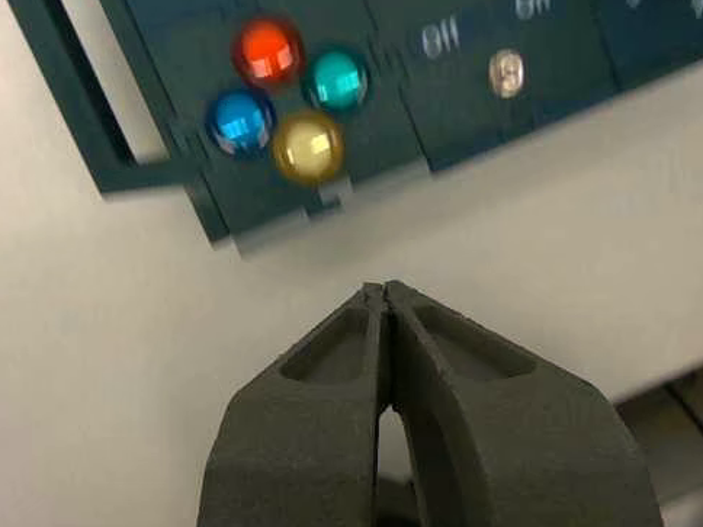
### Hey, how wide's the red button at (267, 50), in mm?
about 29 millimetres

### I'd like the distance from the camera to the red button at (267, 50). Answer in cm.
about 28 centimetres

